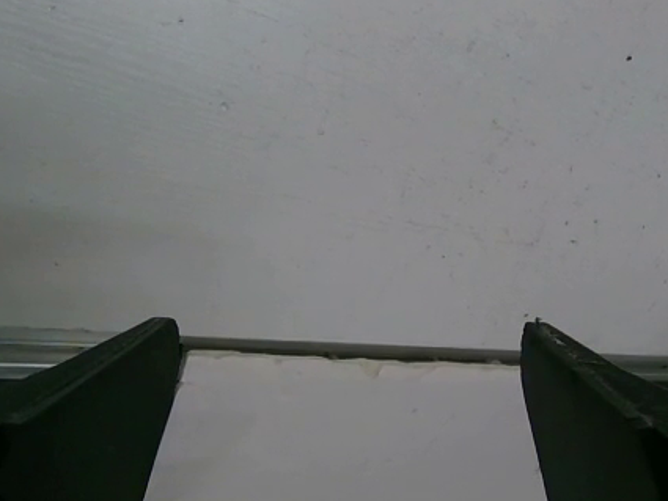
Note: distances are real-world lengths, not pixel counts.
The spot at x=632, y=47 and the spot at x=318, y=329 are twenty-eight centimetres apart.
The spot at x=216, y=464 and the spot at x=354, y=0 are thirty centimetres apart.
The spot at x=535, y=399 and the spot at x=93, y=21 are twenty-three centimetres apart.
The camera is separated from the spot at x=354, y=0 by thirty centimetres.
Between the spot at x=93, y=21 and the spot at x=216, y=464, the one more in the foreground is the spot at x=93, y=21.
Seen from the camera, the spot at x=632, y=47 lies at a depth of forty centimetres.
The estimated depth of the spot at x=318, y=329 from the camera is forty centimetres.
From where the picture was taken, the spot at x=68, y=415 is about ten centimetres away.
